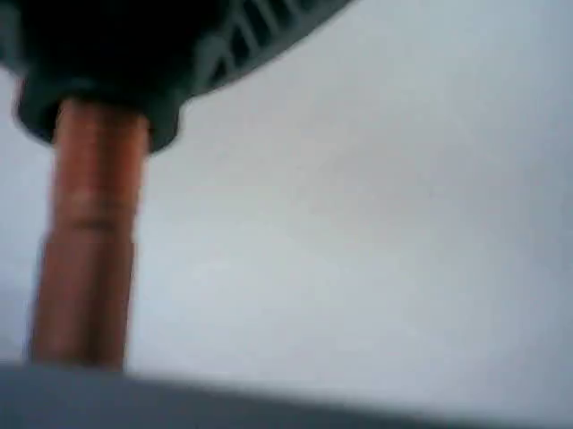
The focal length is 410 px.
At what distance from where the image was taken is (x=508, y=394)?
200 mm

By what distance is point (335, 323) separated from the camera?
23.7 cm

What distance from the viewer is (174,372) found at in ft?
0.722

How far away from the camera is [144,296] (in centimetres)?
25.9

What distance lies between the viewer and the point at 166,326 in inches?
9.59

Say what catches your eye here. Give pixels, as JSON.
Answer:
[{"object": "black sleeve", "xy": [90, 90]}]
